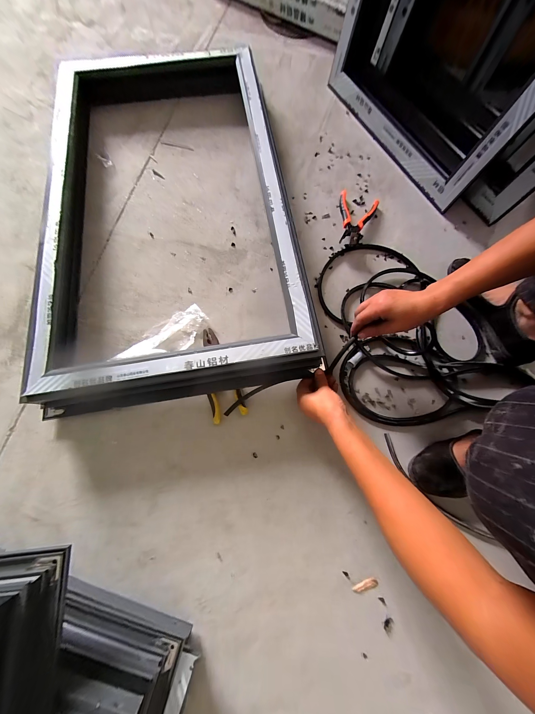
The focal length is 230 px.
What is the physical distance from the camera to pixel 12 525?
15.86 inches

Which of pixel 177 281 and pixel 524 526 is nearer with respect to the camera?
pixel 524 526

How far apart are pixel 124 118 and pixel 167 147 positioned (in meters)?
0.211

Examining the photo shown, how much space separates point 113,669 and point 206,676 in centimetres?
18.2

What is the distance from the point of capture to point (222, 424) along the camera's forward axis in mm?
453

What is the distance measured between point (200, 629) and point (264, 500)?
0.210m

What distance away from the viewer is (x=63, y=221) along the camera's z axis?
46.9 centimetres

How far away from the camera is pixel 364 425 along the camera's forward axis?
46.5 centimetres

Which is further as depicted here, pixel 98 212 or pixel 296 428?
pixel 98 212

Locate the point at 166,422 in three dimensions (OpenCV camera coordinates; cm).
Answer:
(-19.7, 12.7, 45.4)

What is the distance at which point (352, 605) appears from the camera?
0.392 metres

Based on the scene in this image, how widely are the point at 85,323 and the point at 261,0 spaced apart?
1.276 metres

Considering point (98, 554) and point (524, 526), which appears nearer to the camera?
point (524, 526)

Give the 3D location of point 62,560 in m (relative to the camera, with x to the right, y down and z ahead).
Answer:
(-0.230, 0.229, 0.261)

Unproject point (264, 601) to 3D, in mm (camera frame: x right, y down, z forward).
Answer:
(-6, 413, 394)

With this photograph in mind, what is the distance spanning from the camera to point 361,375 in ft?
1.600

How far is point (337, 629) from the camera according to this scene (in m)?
0.386

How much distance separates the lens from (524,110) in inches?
15.94

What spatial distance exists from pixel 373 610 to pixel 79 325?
762 millimetres

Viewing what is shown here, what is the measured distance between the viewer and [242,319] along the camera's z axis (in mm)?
508

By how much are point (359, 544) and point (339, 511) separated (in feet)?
0.191

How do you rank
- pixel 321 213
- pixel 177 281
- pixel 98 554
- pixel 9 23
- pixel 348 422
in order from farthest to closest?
1. pixel 9 23
2. pixel 321 213
3. pixel 177 281
4. pixel 98 554
5. pixel 348 422

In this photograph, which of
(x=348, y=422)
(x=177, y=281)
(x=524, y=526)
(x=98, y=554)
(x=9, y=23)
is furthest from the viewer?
(x=9, y=23)
